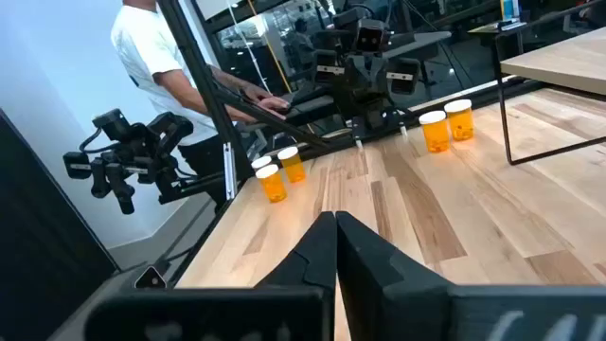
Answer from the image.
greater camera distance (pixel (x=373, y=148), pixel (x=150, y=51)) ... pixel (x=150, y=51)
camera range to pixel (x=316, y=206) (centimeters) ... 53
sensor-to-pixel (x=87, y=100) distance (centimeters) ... 234
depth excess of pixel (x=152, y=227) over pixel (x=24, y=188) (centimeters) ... 68
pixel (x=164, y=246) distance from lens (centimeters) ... 256
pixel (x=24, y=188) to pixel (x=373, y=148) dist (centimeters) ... 243
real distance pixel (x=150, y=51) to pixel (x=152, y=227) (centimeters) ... 206
